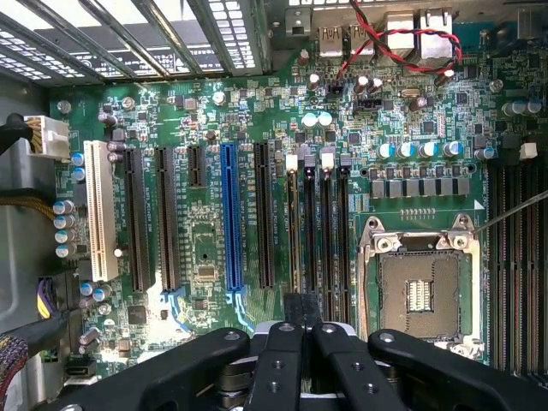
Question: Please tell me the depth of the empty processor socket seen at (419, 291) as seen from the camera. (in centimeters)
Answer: 21.4 centimeters

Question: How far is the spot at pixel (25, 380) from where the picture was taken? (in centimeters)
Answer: 21.0 centimeters

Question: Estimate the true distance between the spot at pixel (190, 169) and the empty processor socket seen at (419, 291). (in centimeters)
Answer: 16.4 centimeters

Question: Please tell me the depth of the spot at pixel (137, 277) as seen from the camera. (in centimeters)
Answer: 21.3 centimeters

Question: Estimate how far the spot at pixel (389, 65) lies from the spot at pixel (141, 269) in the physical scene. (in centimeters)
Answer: 20.1 centimeters

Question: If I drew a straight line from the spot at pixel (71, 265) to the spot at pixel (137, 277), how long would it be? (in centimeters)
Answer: 4.8 centimeters

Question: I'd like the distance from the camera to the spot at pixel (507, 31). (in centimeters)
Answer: 19.3 centimeters

